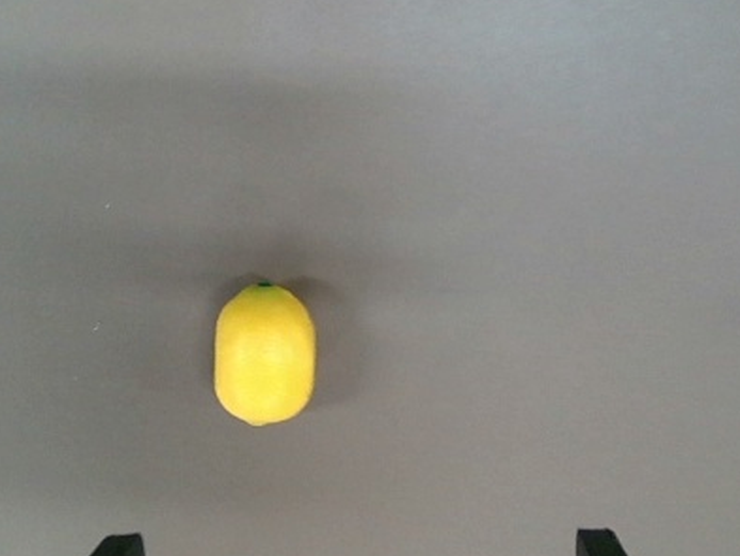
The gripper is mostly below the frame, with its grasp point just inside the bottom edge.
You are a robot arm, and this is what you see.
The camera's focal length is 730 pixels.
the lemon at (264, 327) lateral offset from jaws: 6.9 cm left.
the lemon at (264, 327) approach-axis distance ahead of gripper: 25.0 cm.
